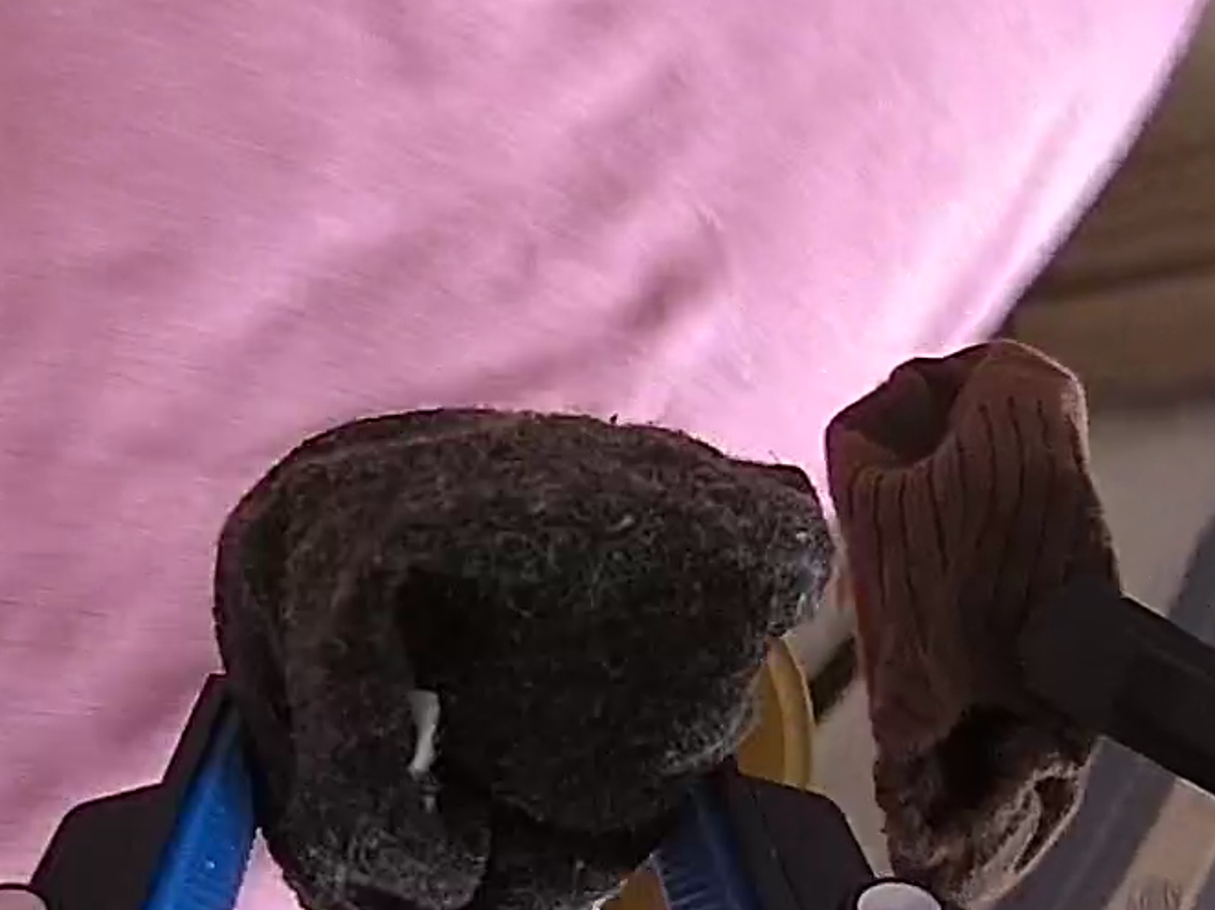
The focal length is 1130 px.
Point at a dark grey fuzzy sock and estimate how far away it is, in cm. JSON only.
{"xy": [498, 646], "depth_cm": 8.4}
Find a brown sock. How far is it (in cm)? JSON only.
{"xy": [966, 611], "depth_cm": 16.6}
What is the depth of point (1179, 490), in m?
0.888
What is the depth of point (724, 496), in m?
0.090
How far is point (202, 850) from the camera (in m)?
0.087
